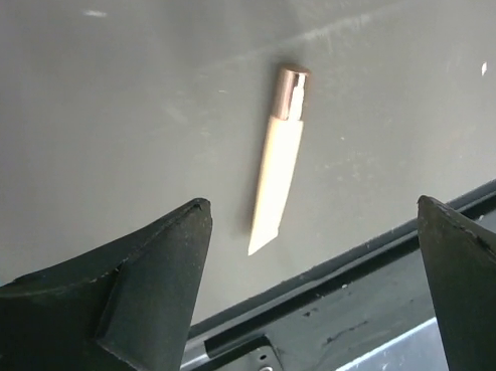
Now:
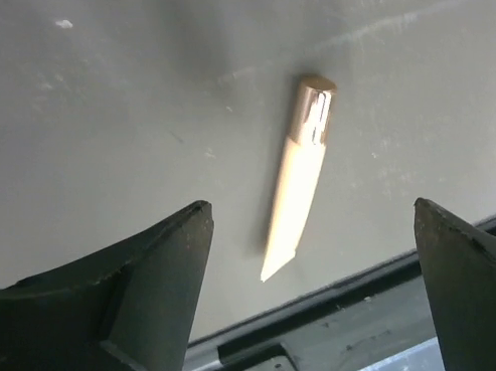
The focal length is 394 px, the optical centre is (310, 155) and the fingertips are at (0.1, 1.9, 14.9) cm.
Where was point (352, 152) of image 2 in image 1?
[324, 135]
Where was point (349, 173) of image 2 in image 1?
[322, 155]
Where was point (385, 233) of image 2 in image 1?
[357, 214]
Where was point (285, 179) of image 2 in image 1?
[269, 154]
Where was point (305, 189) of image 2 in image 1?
[286, 163]
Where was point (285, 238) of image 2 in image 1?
[269, 213]
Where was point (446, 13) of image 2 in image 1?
[393, 15]
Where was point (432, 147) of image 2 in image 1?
[391, 132]
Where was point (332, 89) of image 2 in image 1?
[308, 73]
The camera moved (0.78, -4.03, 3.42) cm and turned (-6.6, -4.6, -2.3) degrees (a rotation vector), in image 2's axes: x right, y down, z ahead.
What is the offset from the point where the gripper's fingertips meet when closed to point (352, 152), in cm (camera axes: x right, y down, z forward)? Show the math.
In image 1: (324, 135)
Lens distortion: small
Without the rotation = (324, 135) rotated by (6.6, 4.6, 2.3) degrees = (358, 90)
Shift in y = 90 − 152 = -62 px
Pixels from centre = 90 − 155 = -65 px
Depth = (focal length × move down − pixels from centre × move ahead) / shift = (394 × (-4.03) − (-65) × 3.42) / (-62) = (-1587.82 − (-222.3)) / (-62) = -1365.52 / (-62) = 22.0 cm
Right of the camera = (x − centre x) × depth / focal length = (352 − 310) × 22.0 / 394 = 2.3 cm
Down from the camera = (y − centre y) × depth / focal length = (152 − 155) × 22.0 / 394 = -0.2 cm
Offset = (right, down, depth) − fingertips = (2.3, -0.2, 22.0) − (0.1, 1.9, 14.9) = (2.2, -2.1, 7.1) cm
Between the fingers? no
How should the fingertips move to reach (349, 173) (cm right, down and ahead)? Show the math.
In image 1: (322, 155)
Lens distortion: small
Without the rotation = (322, 155) rotated by (6.6, 4.6, 2.3) degrees = (355, 110)
Shift in y = 110 − 173 = -63 px
Pixels from centre = 110 − 155 = -45 px
Depth = (focal length × move down − pixels from centre × move ahead) / shift = (394 × (-4.03) − (-45) × 3.42) / (-63) = (-1587.82 − (-153.9)) / (-63) = -1433.92 / (-63) = 22.8 cm
Right of the camera = (x − centre x) × depth / focal length = (349 − 310) × 22.8 / 394 = 2.3 cm
Down from the camera = (y − centre y) × depth / focal length = (173 − 155) × 22.8 / 394 = 1.0 cm
Offset = (right, down, depth) − fingertips = (2.3, 1.0, 22.8) − (0.1, 1.9, 14.9) = (2.2, -0.9, 7.9) cm
Between the fingers? no
